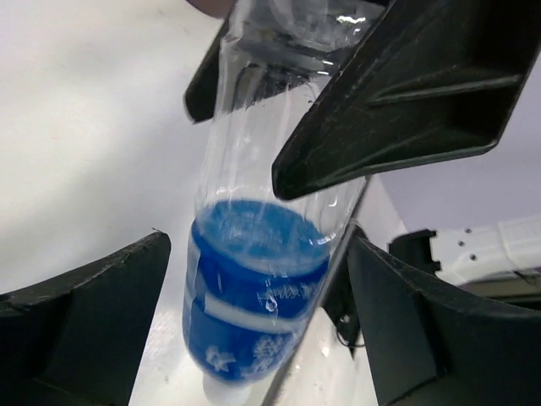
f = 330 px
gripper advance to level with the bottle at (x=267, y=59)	0.055 meters.
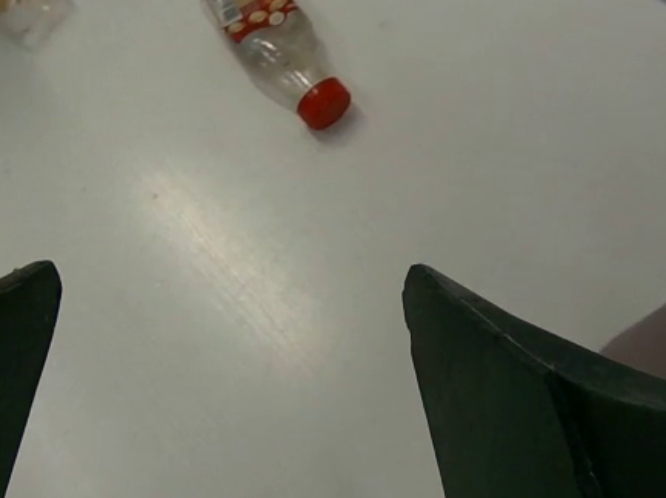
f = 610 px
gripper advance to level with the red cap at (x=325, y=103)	0.255 meters.
